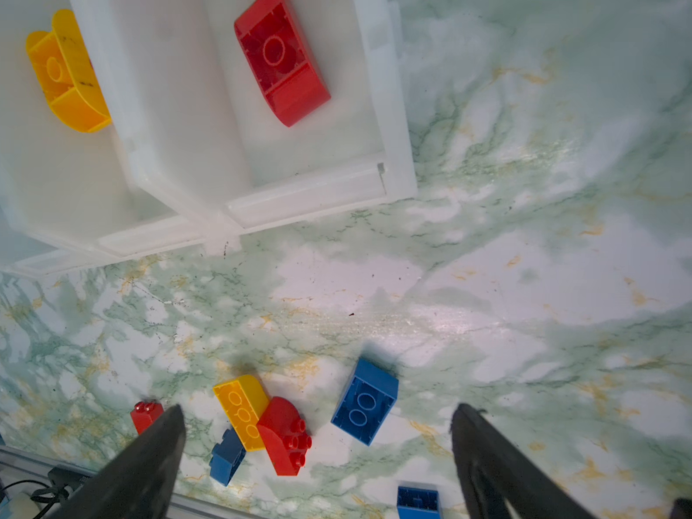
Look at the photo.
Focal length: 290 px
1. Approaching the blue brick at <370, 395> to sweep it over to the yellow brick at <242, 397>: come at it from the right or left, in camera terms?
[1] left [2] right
[2]
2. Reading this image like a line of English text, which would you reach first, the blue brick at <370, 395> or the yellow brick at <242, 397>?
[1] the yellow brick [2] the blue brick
[1]
